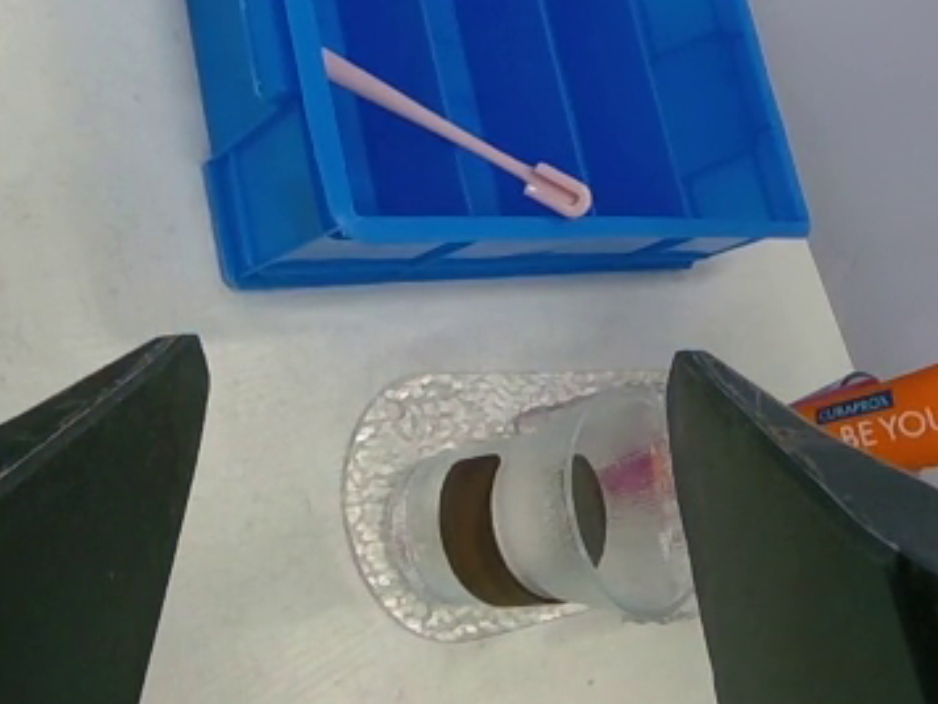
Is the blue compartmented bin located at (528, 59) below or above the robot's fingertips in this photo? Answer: above
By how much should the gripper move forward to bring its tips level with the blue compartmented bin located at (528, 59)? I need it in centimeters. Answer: 32.4 cm
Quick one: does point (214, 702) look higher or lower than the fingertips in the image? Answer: lower
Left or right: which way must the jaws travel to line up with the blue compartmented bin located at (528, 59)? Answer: right
